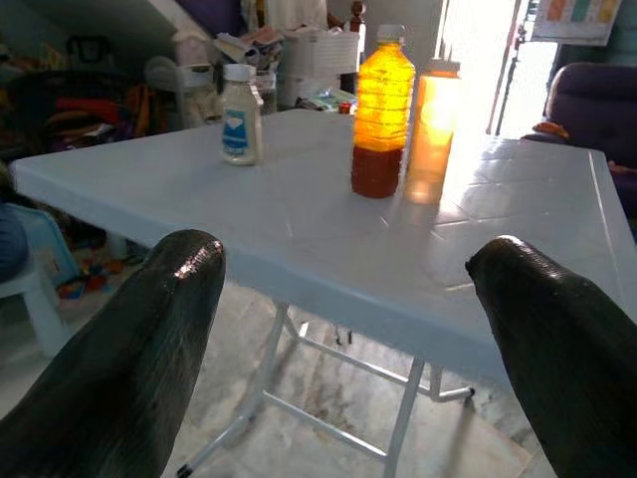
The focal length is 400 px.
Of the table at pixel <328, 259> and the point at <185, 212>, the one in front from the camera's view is the table at pixel <328, 259>.
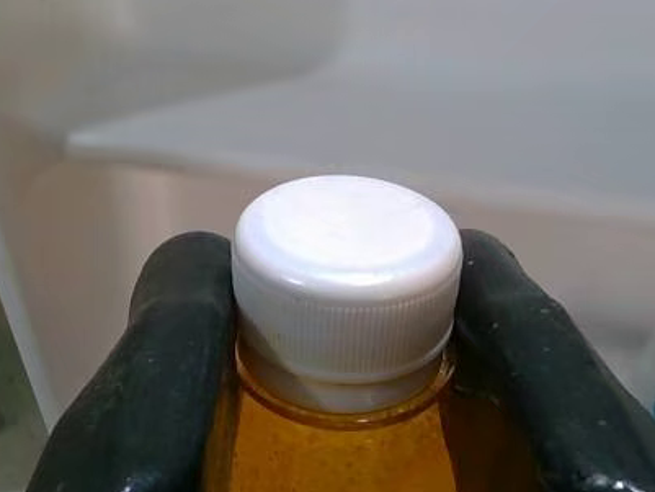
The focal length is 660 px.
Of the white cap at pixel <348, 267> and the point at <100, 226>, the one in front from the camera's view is the white cap at pixel <348, 267>.
